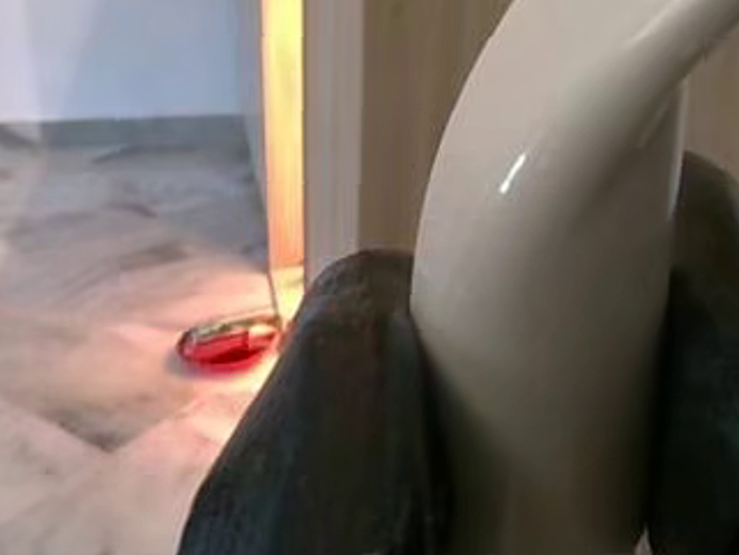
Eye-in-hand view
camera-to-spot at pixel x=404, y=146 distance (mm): 713
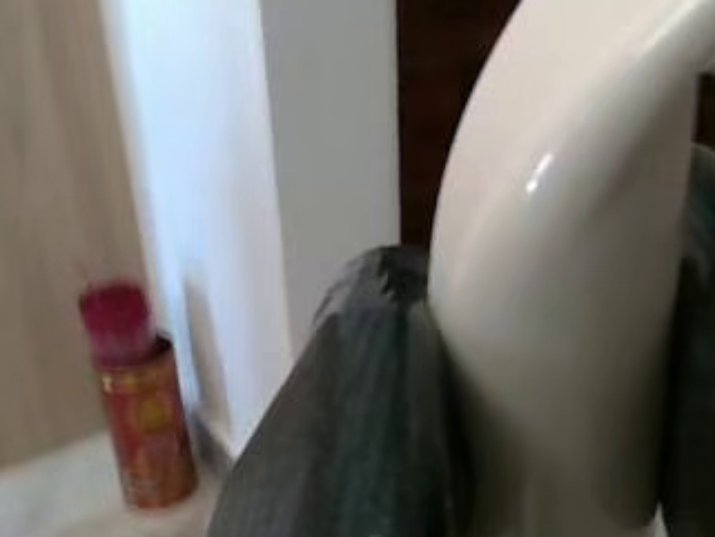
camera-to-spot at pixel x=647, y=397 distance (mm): 69
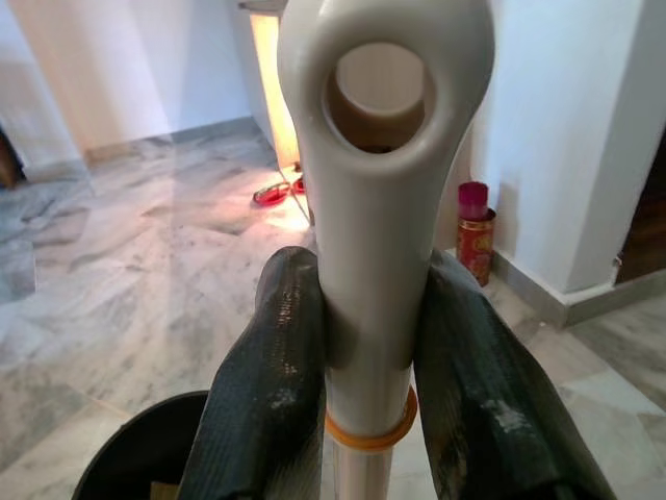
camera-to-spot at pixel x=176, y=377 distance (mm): 1063
